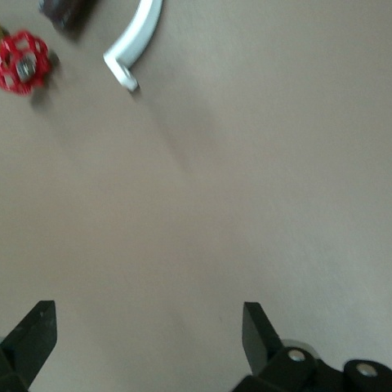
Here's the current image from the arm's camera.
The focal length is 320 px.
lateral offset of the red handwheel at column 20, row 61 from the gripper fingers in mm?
106 left
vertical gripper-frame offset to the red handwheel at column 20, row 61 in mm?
163 up
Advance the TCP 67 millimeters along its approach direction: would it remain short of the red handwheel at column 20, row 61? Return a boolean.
true
